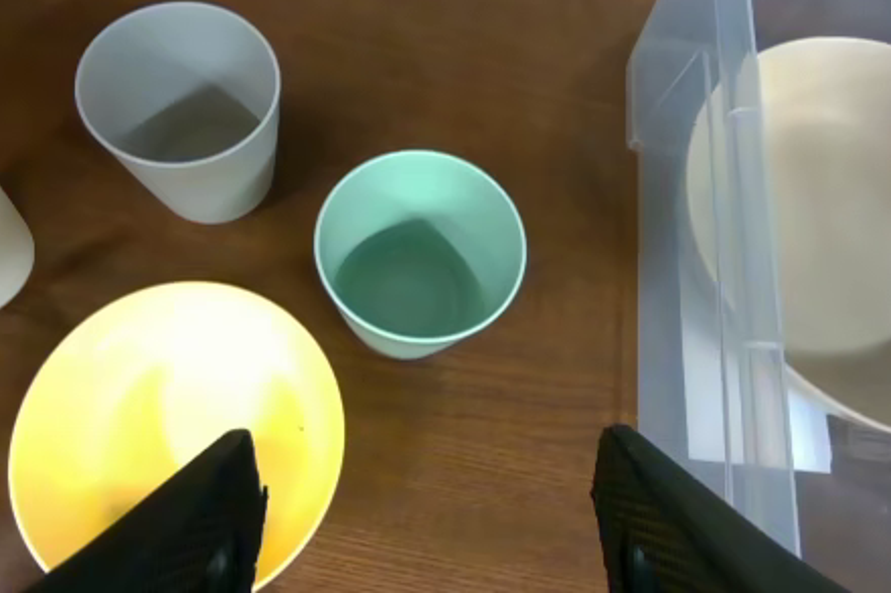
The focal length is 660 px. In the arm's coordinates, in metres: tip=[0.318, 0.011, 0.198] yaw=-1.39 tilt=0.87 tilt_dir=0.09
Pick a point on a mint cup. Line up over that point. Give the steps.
Mint cup: pixel (422, 245)
Spot straight below the gripper: (377, 496)
Error right in the image ≈ 0.016 m
Error up in the image ≈ 0.115 m
Image right, in the arm's axes = (cos(yaw), sin(yaw)) = (cos(-1.39), sin(-1.39)) = (0.180, -0.984)
Image up, in the arm's axes = (-sin(yaw), cos(yaw)) = (0.984, 0.180)
Move = error right × image right + error up × image up = 0.016 × (0.180, -0.984) + 0.115 × (0.984, 0.180) = (0.116, 0.005) m
New position = tip + move = (0.318, 0.011) + (0.116, 0.005) = (0.434, 0.016) m
Distance to move = √(0.116² + 0.005²) = 0.116 m
Lined up before moving (within 0.02 m)? 0.116 ≥ 0.02, so no
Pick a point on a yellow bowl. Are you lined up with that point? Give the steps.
Yellow bowl: pixel (193, 363)
Spot straight below the gripper: (377, 496)
Error right in the image ≈ -0.085 m
Error up in the image ≈ 0.053 m
Image right, in the arm's axes = (cos(yaw), sin(yaw)) = (cos(-1.39), sin(-1.39)) = (0.180, -0.984)
Image up, in the arm's axes = (-sin(yaw), cos(yaw)) = (0.984, 0.180)
Move = error right × image right + error up × image up = -0.085 × (0.180, -0.984) + 0.053 × (0.984, 0.180) = (0.037, 0.093) m
New position = tip + move = (0.318, 0.011) + (0.037, 0.093) = (0.355, 0.104) m
Distance to move = √(0.037² + 0.093²) = 0.100 m
Lined up (within 0.02 m)? 0.100 ≥ 0.02, so no
